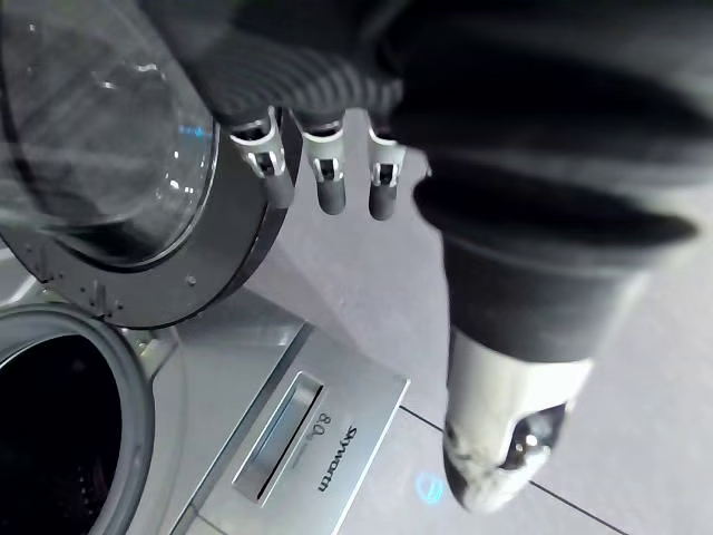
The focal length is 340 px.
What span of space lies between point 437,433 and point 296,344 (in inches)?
22.45

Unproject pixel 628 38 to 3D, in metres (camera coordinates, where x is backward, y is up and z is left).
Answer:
(-0.043, 0.031, -0.034)

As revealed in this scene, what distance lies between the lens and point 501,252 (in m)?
0.052

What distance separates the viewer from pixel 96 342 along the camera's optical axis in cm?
33.2

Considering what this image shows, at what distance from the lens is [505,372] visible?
0.064m

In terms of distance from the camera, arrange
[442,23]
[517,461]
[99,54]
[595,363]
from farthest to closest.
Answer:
1. [595,363]
2. [99,54]
3. [517,461]
4. [442,23]

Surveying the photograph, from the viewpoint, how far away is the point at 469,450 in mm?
103

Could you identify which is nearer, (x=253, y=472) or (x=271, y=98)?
(x=271, y=98)

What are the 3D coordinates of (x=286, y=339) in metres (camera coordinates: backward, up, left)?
(-0.309, -0.057, 0.072)

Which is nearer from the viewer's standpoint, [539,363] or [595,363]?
[539,363]

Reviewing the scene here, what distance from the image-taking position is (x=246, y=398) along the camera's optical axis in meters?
0.292

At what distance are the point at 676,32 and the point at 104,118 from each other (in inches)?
9.41

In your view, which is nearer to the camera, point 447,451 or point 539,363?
point 539,363

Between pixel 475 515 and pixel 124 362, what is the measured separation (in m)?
0.705

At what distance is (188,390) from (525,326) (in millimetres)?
318

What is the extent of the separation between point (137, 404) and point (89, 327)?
0.102 m

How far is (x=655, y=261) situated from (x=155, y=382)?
0.363 metres

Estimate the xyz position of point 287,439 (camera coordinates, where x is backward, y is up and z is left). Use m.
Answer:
(-0.279, -0.134, 0.064)

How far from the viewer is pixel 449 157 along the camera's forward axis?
51mm

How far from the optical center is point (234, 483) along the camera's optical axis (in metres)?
0.270

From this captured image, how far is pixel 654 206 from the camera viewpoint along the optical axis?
4.6cm

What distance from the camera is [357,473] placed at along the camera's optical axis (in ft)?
0.882

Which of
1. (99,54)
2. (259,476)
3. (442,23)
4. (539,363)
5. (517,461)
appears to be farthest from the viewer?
(259,476)
